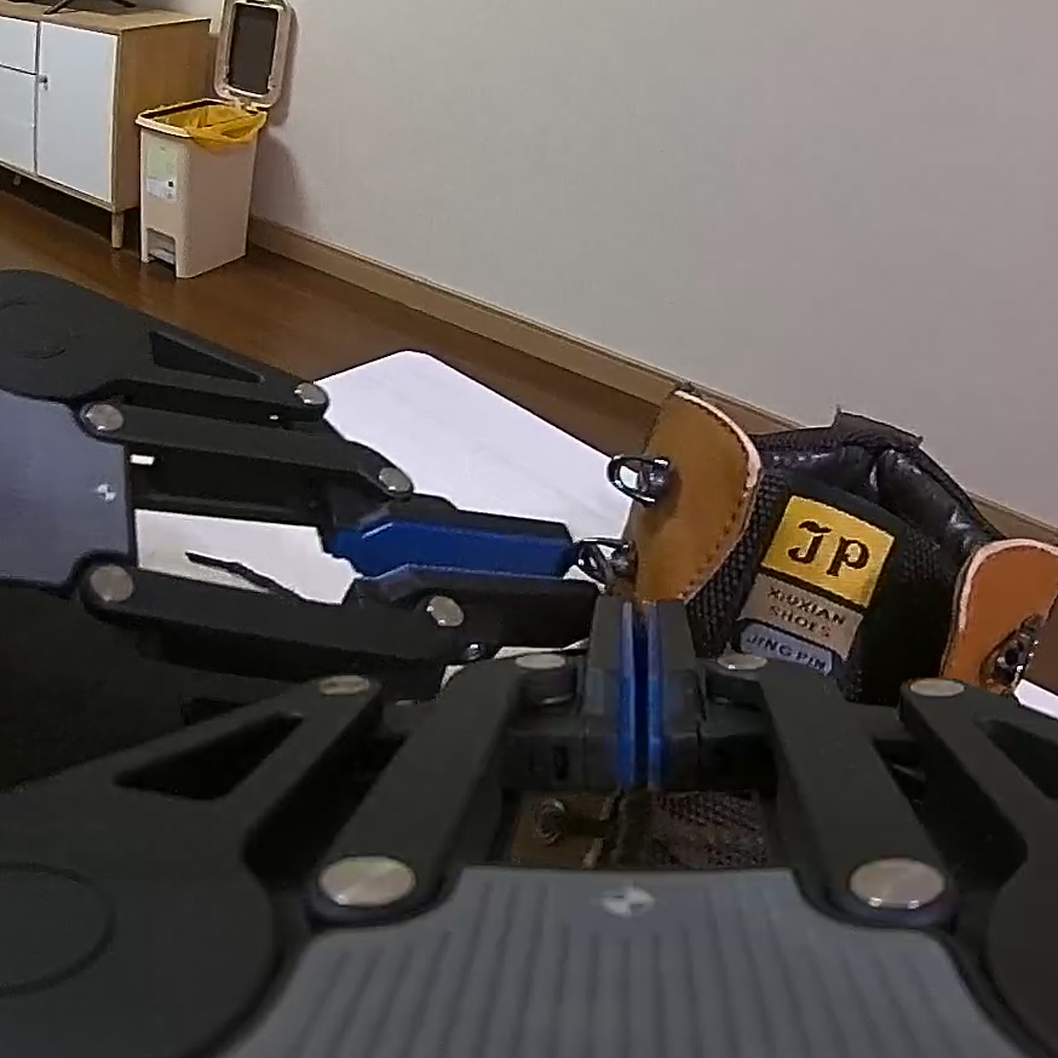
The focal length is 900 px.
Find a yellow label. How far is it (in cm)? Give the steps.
Position in the image: (820, 545)
Opposite edges: (777, 528), (881, 573)
Span in the image = √((881 − 777)² + (573 − 528)²) = 113 px
True span ≈ 2.7 cm
Depth = focal length × true span ÷ span in the image = 900 × 2.7 ÷ 113 = 21.5 cm
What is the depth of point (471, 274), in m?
2.020
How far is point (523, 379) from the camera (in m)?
1.920
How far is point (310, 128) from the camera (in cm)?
206.0
